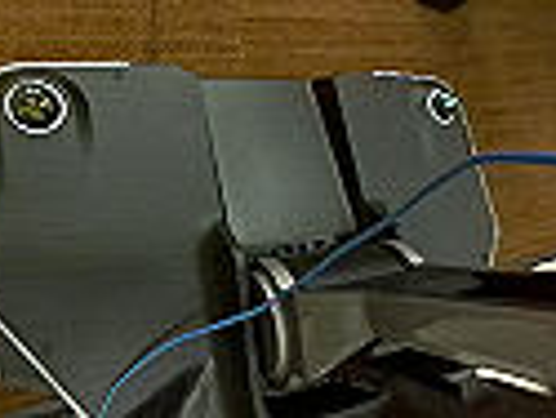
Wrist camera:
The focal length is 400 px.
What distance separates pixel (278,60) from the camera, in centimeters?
I'd say 76.6 centimetres.

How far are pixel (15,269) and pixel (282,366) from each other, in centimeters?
About 25.6 centimetres, straight-line.

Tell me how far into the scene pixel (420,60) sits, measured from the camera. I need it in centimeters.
It's roughly 91.9 centimetres from the lens.

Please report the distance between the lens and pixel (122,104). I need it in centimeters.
Its depth is about 42.8 centimetres.

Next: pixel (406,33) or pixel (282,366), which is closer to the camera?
Pixel (282,366), by the look of it.

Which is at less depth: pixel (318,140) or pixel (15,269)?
Pixel (15,269), by the look of it.

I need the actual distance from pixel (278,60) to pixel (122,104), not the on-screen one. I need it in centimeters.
They're about 41.3 centimetres apart.

